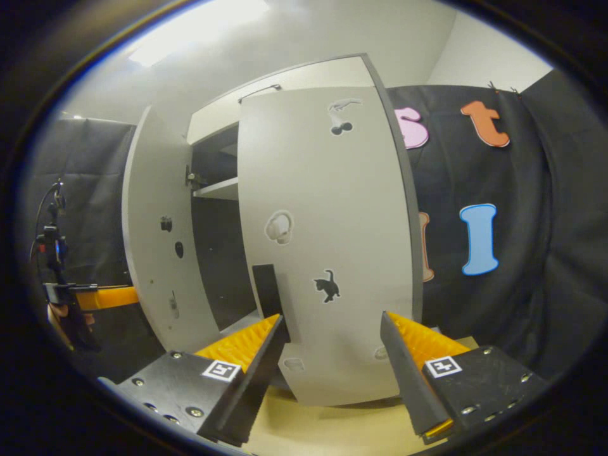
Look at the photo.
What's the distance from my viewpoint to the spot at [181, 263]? Approximately 16.8 inches.
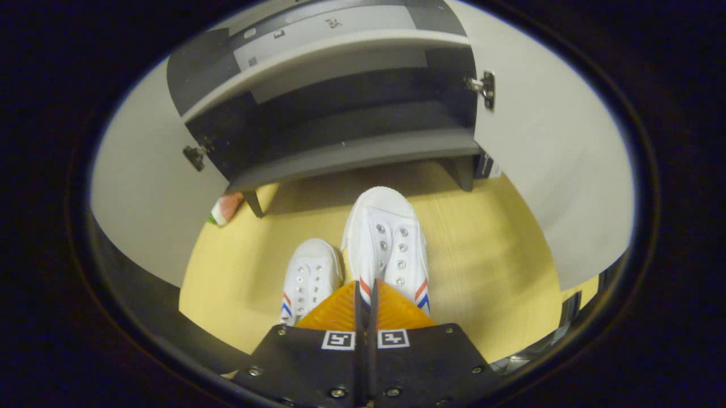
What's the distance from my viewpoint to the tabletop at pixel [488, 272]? Approximately 8.4 inches.
